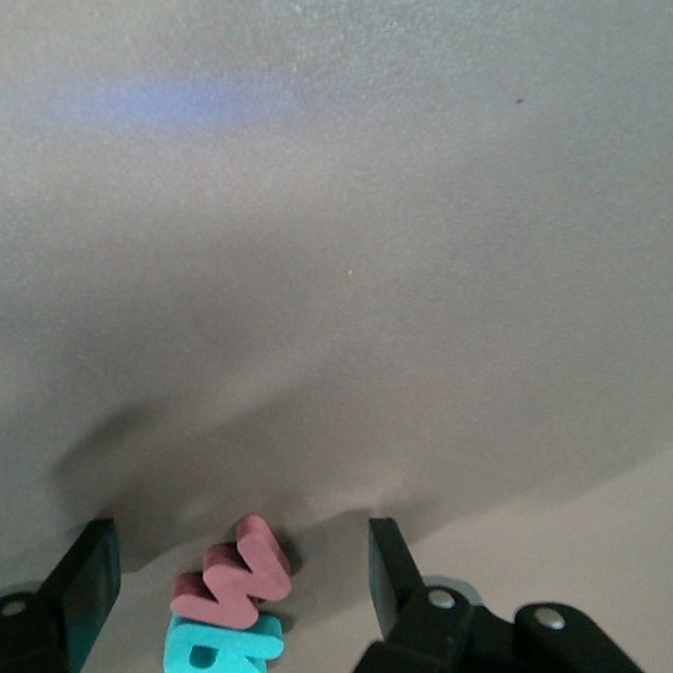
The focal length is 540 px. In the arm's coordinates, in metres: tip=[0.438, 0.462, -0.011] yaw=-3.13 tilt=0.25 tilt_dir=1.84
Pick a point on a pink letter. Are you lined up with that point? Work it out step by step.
Pink letter: pixel (234, 579)
Where the gripper would land: (243, 536)
Offset right in the image ≈ -0.003 m
Offset up in the image ≈ -0.003 m
Image right, in the arm's axes = (cos(yaw), sin(yaw)) = (cos(-3.13), sin(-3.13)) = (-1.000, -0.012)
Image up, in the arm's axes = (-sin(yaw), cos(yaw)) = (0.012, -1.000)
Move = offset right × image right + offset up × image up = -0.003 × (-1.000, -0.012) + (-0.003) × (0.012, -1.000) = (0.003, 0.003) m
Goal = tip + move = (0.438, 0.462) + (0.003, 0.003) = (0.441, 0.465) m
Length of the move = √(0.003² + 0.003²) = 0.004 m
Lined up (within 0.02 m)? 0.004 < 0.02, so yes
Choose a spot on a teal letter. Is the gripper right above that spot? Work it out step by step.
Teal letter: pixel (223, 642)
Where the gripper would land: (243, 536)
Offset right in the image ≈ -0.007 m
Offset up in the image ≈ -0.026 m
Image right, in the arm's axes = (cos(yaw), sin(yaw)) = (cos(-3.13), sin(-3.13)) = (-1.000, -0.012)
Image up, in the arm's axes = (-sin(yaw), cos(yaw)) = (0.012, -1.000)
Move = offset right × image right + offset up × image up = -0.007 × (-1.000, -0.012) + (-0.026) × (0.012, -1.000) = (0.007, 0.026) m
Goal = tip + move = (0.438, 0.462) + (0.007, 0.026) = (0.445, 0.488) m
Length of the move = √(0.007² + 0.026²) = 0.027 m
Lined up (within 0.02 m)? 0.027 ≥ 0.02, so no
